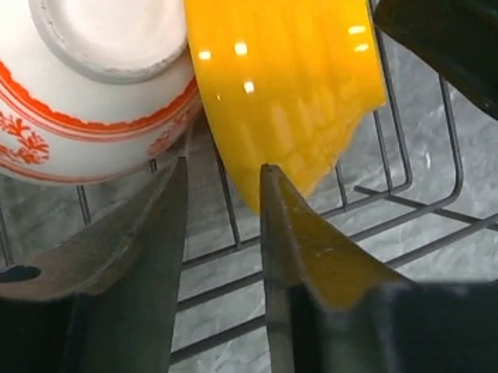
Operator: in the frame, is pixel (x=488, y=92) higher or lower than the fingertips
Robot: higher
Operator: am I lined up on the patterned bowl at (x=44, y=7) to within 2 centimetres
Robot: no
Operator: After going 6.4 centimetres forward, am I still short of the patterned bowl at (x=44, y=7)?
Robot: no
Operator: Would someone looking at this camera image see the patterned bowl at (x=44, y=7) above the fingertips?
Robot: yes
